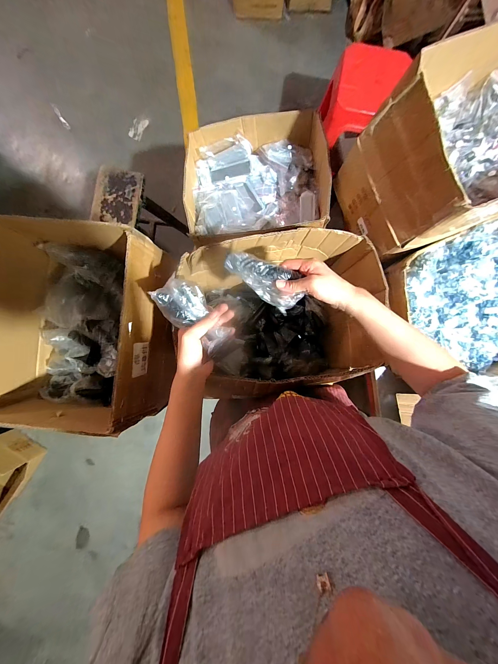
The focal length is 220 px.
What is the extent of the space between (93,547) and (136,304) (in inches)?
61.13

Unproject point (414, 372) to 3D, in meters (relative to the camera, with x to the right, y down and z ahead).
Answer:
(0.268, 0.066, 0.364)

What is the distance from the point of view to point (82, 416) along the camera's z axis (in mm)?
471

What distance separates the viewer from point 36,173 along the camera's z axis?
130.9cm

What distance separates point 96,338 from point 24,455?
3.899ft

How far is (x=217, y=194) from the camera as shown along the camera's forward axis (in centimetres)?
64.1

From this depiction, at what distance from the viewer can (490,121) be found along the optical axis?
0.434 meters

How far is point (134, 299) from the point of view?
16.82 inches

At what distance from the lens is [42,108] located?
4.263 feet

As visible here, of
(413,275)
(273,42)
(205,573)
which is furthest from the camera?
(273,42)

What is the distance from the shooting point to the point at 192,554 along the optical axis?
20.4 cm

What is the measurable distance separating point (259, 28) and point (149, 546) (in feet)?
7.580

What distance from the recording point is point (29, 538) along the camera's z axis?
1194 mm

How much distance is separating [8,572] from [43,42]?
2965 mm

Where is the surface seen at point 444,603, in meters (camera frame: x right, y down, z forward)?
(0.120, 0.167, 0.138)

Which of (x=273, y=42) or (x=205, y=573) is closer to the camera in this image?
(x=205, y=573)

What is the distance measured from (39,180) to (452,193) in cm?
193.4

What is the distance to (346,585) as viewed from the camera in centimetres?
15.7

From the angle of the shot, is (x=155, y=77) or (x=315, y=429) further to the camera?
(x=155, y=77)

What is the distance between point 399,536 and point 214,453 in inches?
9.28

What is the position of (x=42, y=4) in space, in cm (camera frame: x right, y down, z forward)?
(-118.7, -188.1, 128.9)

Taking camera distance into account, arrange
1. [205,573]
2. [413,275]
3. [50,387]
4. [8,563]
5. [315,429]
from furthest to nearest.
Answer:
[8,563], [50,387], [413,275], [315,429], [205,573]

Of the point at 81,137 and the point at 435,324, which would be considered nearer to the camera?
the point at 435,324
